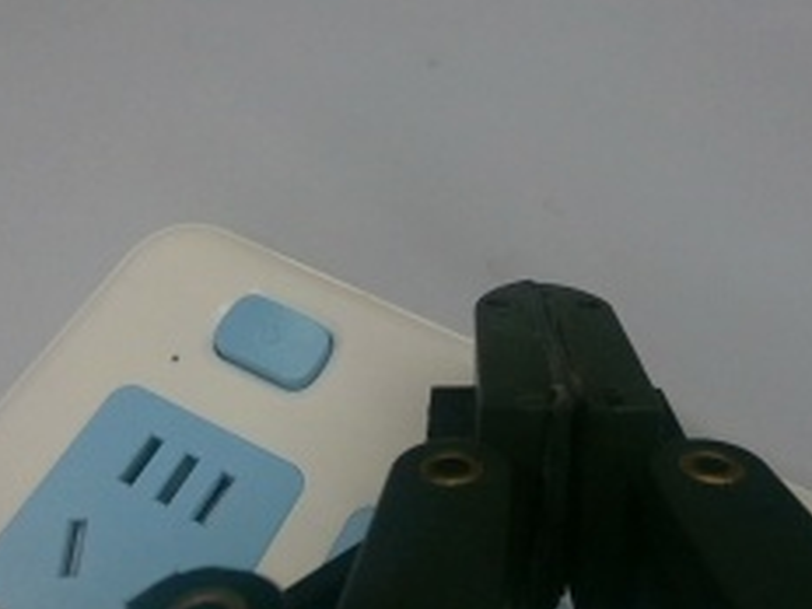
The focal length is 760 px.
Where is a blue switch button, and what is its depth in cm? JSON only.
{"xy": [274, 341], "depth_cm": 11.9}
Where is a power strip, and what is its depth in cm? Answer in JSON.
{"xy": [187, 446], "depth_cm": 11.2}
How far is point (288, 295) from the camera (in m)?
0.125
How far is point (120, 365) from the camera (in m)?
0.118
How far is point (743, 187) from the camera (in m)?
0.181
